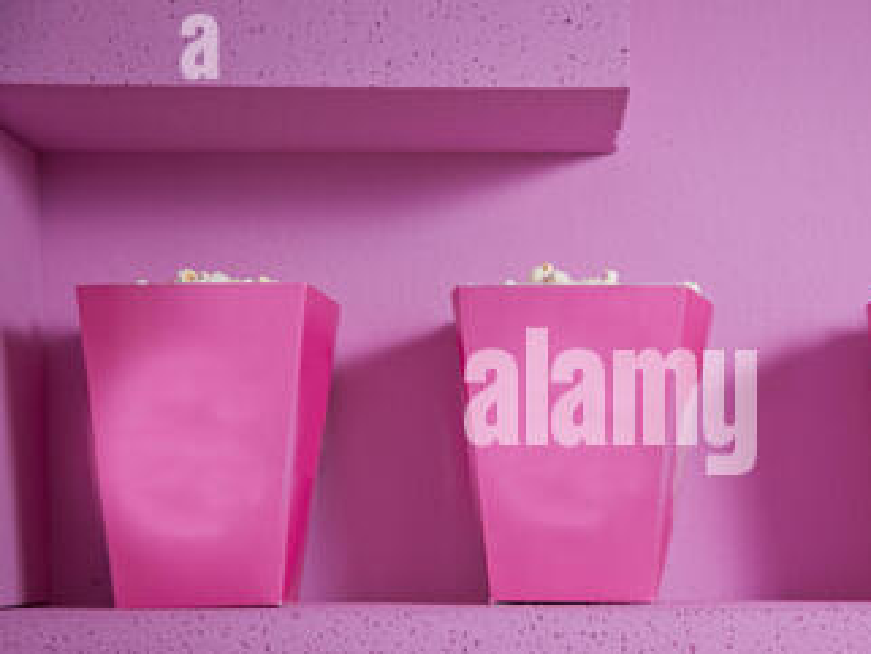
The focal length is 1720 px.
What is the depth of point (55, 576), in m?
1.06
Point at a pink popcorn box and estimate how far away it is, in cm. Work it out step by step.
Position in the image: (207, 435)
Edges: (202, 603), (210, 286)
Size in pixels = √((210 − 202)² + (603 − 286)²) = 317 px
Real size ≈ 17.5 cm
Depth = focal length × real size ÷ size in pixels = 1720 × 17.5 ÷ 317 = 95.0 cm
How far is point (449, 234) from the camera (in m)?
1.08
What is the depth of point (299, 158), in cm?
108.3
